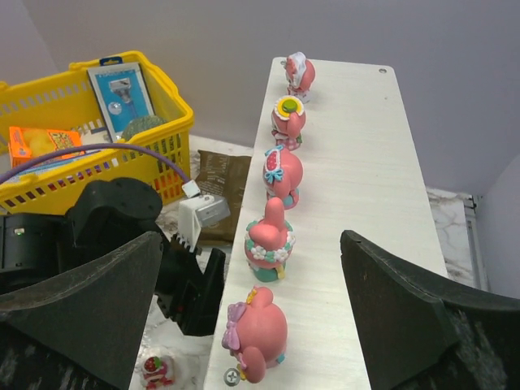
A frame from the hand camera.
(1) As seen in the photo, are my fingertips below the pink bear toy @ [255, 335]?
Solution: No.
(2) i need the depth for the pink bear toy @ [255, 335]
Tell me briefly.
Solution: Close to 7.8 inches.
